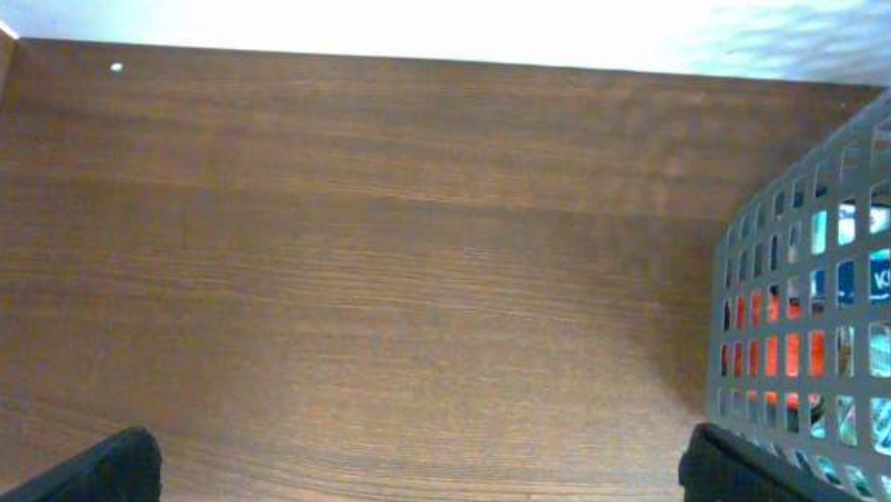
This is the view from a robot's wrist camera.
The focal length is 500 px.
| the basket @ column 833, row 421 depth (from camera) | 26 centimetres. |
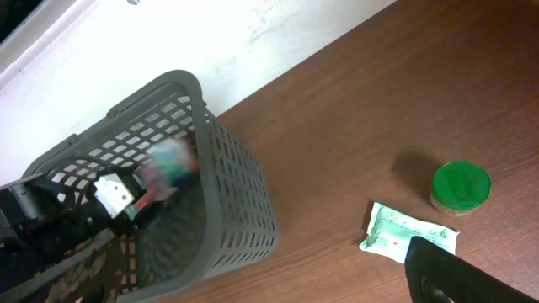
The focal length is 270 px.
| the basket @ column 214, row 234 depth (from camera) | 28 centimetres. |
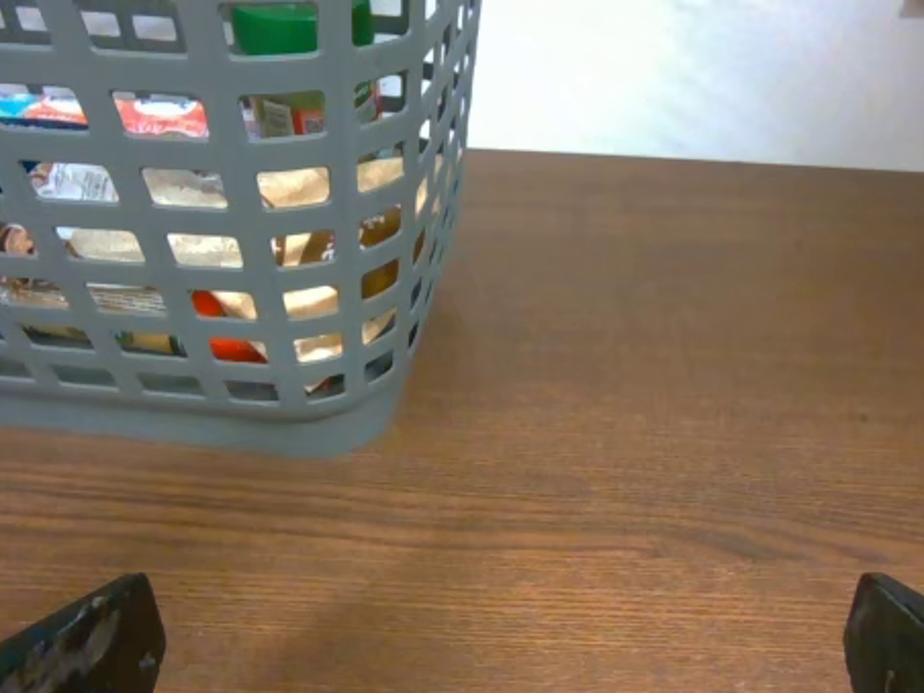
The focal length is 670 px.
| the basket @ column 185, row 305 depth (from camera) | 24 centimetres. |
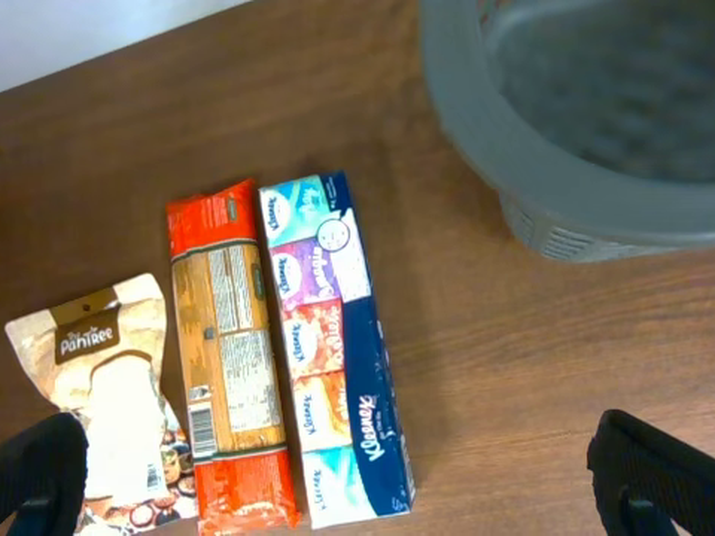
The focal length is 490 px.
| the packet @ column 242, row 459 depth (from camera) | 40 centimetres. |
